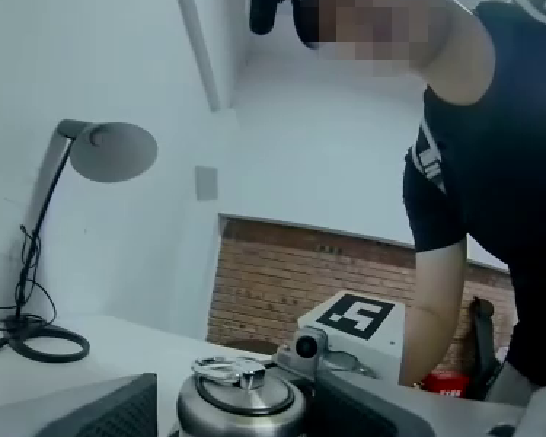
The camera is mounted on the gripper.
[request] What is the true 3D distance from point (178, 359) to the lid at (239, 407)?
[reply] About 463 mm
[request] How far is the lid at (239, 407) from where the picture was taken?
[reply] About 54 mm
[request] Which is the far one, point (53, 303) or point (235, 80)?
[reply] Point (235, 80)
[request] Find the distance between point (178, 359) and the camera.
[reply] About 390 mm
[request] Would you say point (316, 232) is behind point (57, 191), depth-wise, from the camera's view? (yes/no)
[reply] Yes
[request] Based on this photo, what's the distance between point (53, 303) and point (233, 230)?
[reply] About 1300 mm
